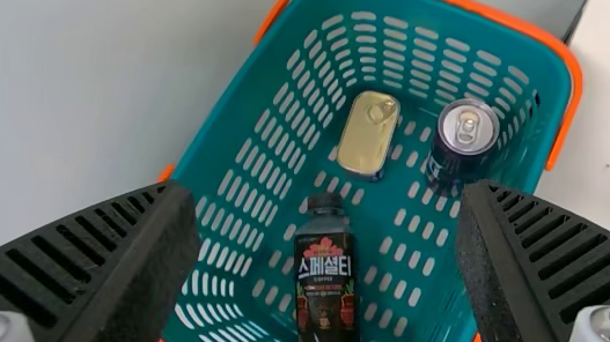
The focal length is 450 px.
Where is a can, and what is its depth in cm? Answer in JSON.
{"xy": [467, 133], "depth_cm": 40.5}
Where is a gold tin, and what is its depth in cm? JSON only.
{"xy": [364, 148], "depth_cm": 51.7}
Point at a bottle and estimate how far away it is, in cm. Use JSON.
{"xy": [325, 240], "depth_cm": 46.5}
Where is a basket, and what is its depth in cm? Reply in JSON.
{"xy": [351, 31], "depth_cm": 49.4}
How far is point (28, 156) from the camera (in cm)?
43.0
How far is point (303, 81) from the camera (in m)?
0.48
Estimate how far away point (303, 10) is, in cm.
42.4
